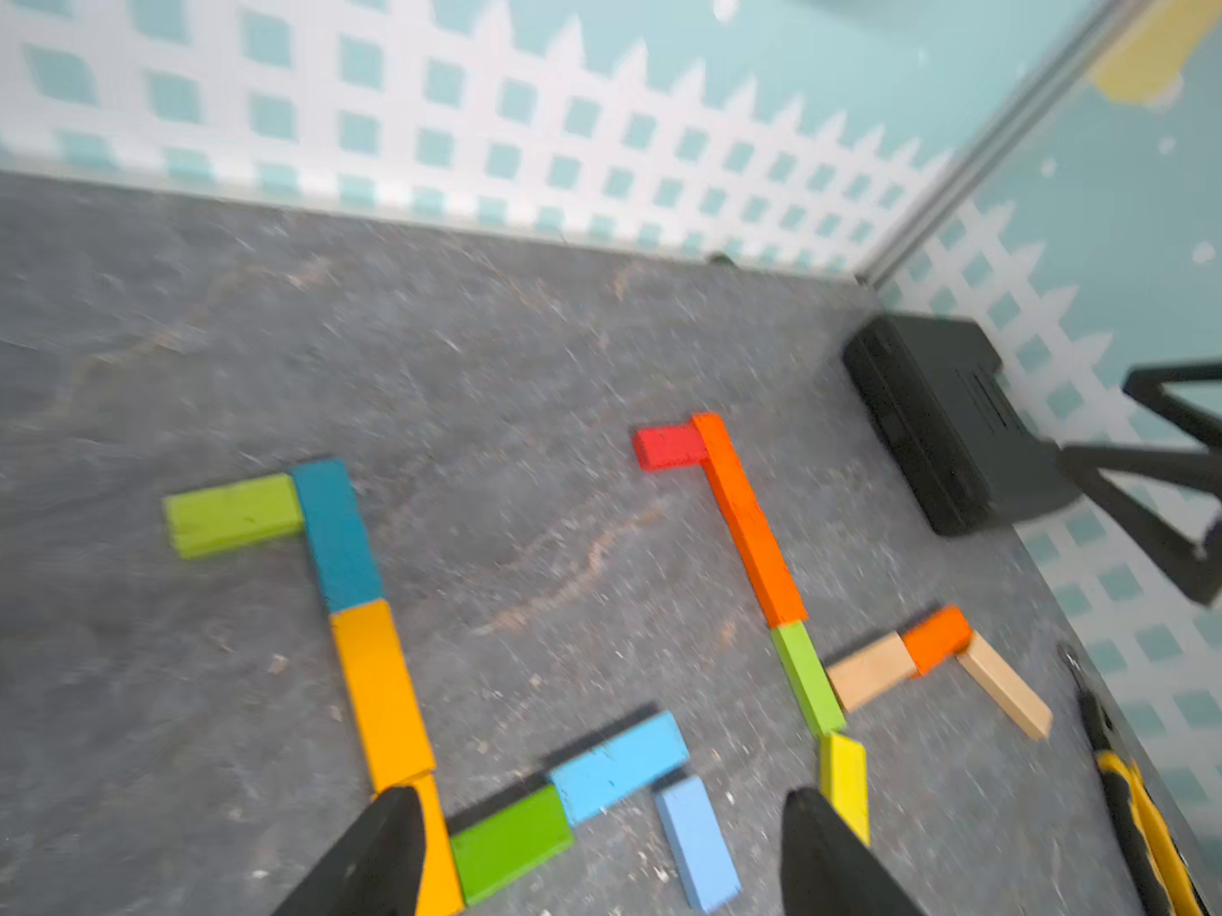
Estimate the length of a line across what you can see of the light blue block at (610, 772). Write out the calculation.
Real span: about 8.3 cm
Endpoints: (560, 799), (680, 735)
Apparent span = sqrt((680 - 560)^2 + (799 - 735)^2) = 136 px
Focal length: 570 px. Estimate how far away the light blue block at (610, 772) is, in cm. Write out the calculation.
Depth = focal length * real span / apparent span = 570 * 8.3 / 136 = 34.8 cm
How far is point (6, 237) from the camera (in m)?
0.350
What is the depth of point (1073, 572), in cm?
62.9
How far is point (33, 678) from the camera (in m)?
0.262
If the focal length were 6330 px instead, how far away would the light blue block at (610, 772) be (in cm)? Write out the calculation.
Depth = focal length * real span / apparent span = 6330 * 8.3 / 136 = 386.3 cm
